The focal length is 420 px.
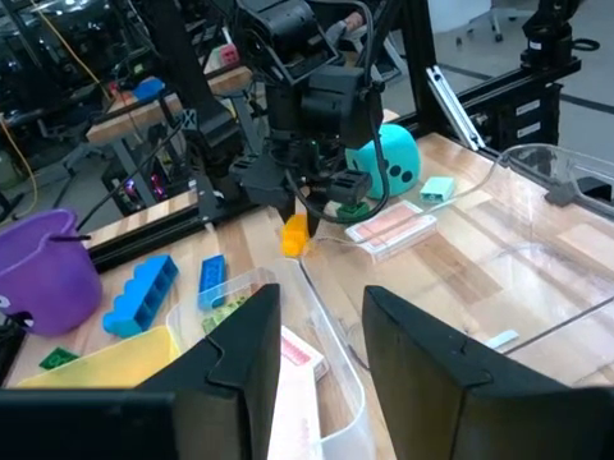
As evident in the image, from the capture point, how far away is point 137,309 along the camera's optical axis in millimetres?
506

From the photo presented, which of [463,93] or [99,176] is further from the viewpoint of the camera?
[99,176]

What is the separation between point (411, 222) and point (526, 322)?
0.579 feet

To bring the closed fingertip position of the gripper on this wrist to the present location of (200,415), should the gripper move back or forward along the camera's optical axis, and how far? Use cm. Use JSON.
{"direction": "back", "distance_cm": 7.1}

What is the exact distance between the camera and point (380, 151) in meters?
0.45

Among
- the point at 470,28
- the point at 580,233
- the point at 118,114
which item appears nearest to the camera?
the point at 580,233

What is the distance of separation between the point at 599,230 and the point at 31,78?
5.10m

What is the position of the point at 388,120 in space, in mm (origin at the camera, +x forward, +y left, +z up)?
(817, -157, 213)

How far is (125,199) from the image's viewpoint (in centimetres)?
238.2

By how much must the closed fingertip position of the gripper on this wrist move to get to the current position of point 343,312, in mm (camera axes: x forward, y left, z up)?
(329, -33, -67)

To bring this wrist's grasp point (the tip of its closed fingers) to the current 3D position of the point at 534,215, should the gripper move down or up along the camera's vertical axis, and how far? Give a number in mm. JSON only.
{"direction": "up", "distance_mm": 37}

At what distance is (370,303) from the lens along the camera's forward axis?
99 millimetres

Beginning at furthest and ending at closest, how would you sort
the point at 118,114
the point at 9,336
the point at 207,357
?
the point at 118,114, the point at 9,336, the point at 207,357

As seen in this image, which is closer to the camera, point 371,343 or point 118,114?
point 371,343

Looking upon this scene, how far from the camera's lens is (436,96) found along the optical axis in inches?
26.38

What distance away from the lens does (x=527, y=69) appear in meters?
0.76

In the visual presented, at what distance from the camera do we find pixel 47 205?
3851 millimetres

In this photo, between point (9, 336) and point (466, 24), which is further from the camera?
point (466, 24)

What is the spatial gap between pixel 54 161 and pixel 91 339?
4.87 m

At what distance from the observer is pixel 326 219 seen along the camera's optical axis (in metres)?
0.50

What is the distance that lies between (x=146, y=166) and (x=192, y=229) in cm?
156.0

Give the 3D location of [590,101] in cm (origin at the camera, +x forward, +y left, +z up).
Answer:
(227.1, -151.1, 68.6)

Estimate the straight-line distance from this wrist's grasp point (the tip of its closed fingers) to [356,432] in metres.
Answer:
0.18

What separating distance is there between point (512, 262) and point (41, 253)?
1.764 ft

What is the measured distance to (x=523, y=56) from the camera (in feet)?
2.55

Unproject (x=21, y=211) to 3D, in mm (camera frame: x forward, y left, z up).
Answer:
(3926, 2820, 183)

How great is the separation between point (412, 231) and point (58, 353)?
1.502 ft
